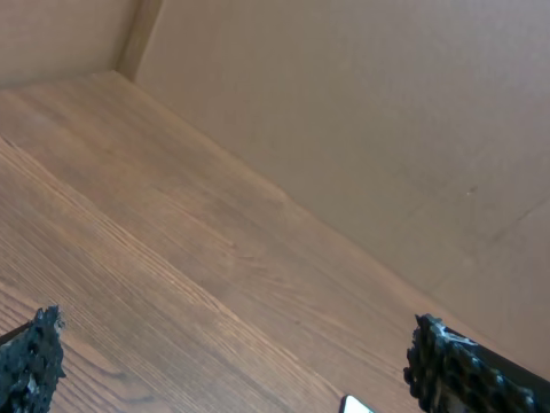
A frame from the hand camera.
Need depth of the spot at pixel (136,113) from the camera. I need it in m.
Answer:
The spot at pixel (136,113) sits about 0.756 metres away.
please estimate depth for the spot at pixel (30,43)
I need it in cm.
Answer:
Its depth is about 59.6 centimetres.
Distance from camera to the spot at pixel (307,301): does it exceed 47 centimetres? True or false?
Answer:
true
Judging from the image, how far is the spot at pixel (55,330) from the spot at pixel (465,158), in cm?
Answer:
Somewhere around 75.4 centimetres.
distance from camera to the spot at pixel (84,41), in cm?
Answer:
Depth: 70.1 centimetres.
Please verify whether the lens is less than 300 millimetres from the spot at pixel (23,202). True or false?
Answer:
false
